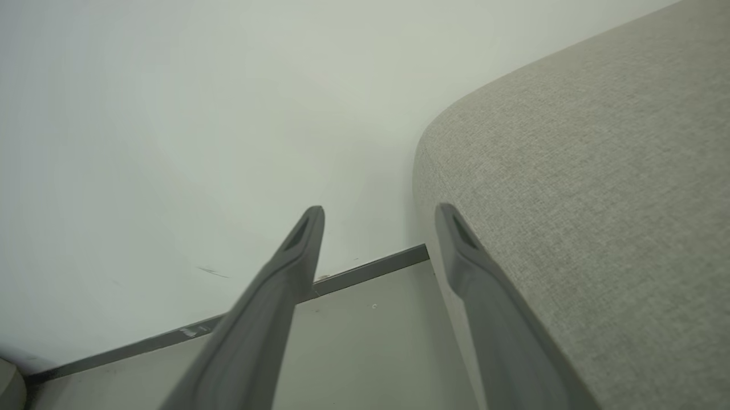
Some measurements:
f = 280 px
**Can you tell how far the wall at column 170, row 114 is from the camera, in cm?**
Estimated at 35.2 centimetres.

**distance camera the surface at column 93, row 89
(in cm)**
It's about 32.4 centimetres away.

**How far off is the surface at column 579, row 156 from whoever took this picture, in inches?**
The depth is 6.0 inches.

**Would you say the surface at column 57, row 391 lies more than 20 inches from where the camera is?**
Yes

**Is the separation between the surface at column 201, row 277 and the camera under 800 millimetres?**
Yes

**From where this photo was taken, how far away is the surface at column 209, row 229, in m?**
Depth: 0.478 metres.

